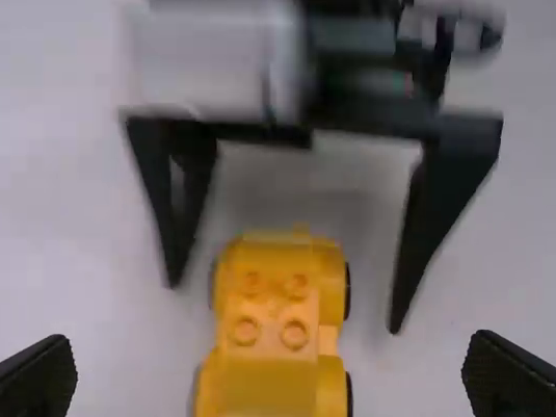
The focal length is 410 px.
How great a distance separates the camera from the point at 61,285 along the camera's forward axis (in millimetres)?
205

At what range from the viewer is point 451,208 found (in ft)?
0.459

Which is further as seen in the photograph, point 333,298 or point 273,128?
point 273,128

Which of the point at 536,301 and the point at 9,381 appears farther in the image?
the point at 536,301

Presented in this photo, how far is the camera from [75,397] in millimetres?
178

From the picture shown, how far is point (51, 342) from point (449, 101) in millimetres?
259

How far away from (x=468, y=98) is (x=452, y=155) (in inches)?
6.21

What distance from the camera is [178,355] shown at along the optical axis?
18.6 cm

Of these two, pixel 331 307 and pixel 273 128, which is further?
pixel 273 128

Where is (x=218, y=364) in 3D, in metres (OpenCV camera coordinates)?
(-0.020, 0.054, 0.139)

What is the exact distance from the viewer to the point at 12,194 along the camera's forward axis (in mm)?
235

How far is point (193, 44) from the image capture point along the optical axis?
9.2cm

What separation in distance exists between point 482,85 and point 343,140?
107 millimetres

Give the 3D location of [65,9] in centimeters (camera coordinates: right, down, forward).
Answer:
(-17.6, -16.5, 33.0)

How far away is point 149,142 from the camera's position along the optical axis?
160 millimetres

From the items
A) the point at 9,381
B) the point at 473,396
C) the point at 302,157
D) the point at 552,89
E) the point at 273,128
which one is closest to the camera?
the point at 9,381

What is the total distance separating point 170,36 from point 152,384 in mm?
151

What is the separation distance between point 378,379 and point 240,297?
8.1 cm

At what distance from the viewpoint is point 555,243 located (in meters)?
0.212

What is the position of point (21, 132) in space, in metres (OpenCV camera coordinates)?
(-0.169, -0.050, 0.260)

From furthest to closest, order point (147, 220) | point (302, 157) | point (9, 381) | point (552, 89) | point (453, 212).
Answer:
point (552, 89)
point (302, 157)
point (147, 220)
point (453, 212)
point (9, 381)

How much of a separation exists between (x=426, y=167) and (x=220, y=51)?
0.272 ft

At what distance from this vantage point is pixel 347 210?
22.4 centimetres
